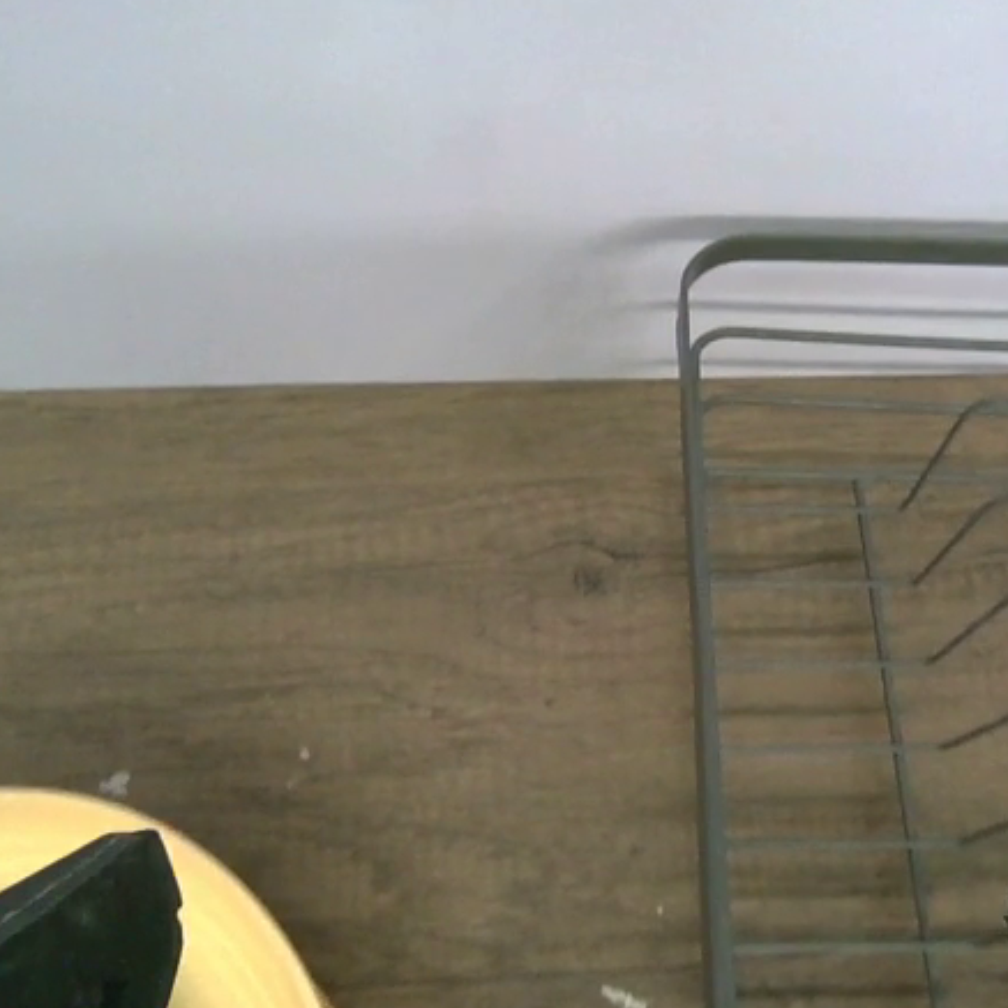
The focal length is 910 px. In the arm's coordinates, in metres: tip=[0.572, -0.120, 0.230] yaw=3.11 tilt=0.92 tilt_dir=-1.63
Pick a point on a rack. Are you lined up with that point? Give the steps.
Rack: at (1002, 607)
Going straight down, the gripper lands at: (571, 980)
Offset right in the image ≈ 0.162 m
Offset up in the image ≈ 0.127 m
Image right, in the arm's axes = (cos(yaw), sin(yaw)) = (cos(3.11), sin(3.11)) = (-1.000, 0.032)
Image up, in the arm's axes = (-sin(yaw), cos(yaw)) = (-0.032, -1.000)
Move = offset right × image right + offset up × image up = 0.162 × (-1.000, 0.032) + 0.127 × (-0.032, -1.000) = (-0.166, -0.122) m
Target = tip + move = (0.572, -0.120) + (-0.166, -0.122) = (0.406, -0.242) m
Distance to move = √((-0.166)² + (-0.122)²) = 0.206 m
Lined up (within 0.02 m)? 0.206 ≥ 0.02, so no
